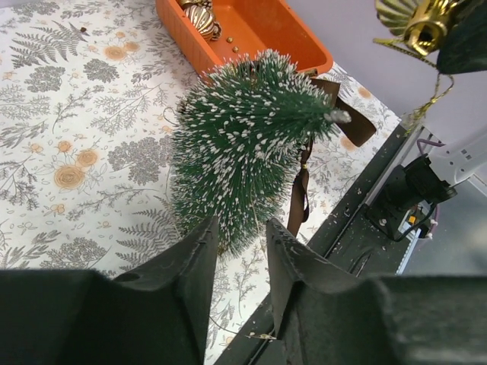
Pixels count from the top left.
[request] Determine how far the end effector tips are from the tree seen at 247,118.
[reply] Measured at the fingertips, my distance to the tree seen at 247,118 is 5.5 cm.
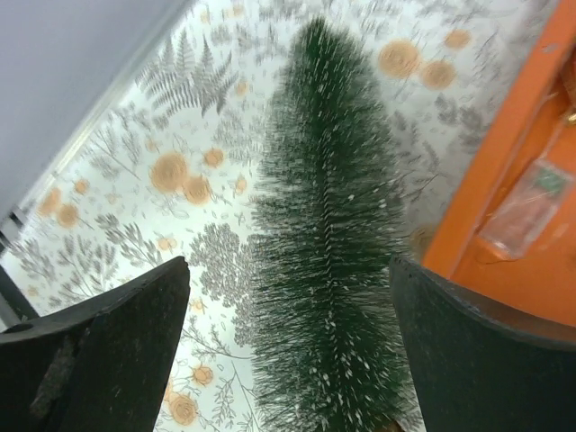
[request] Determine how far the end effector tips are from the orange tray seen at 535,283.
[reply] Measured at the fingertips, my distance to the orange tray seen at 535,283 is 23.7 cm.
